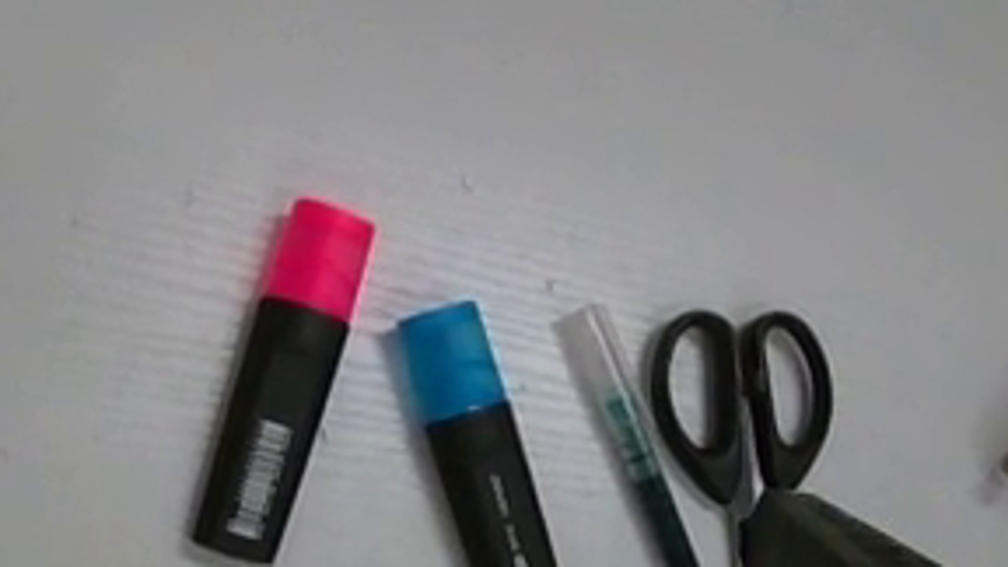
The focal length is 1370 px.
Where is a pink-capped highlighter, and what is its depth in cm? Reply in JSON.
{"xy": [299, 323], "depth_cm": 38.5}
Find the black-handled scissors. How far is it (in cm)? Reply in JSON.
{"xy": [743, 456], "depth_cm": 43.4}
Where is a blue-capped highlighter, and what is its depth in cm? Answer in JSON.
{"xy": [463, 404], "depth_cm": 39.6}
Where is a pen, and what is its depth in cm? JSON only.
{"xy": [586, 334], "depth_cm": 42.9}
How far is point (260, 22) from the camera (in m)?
0.417
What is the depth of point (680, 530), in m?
0.420
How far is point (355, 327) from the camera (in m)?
0.407
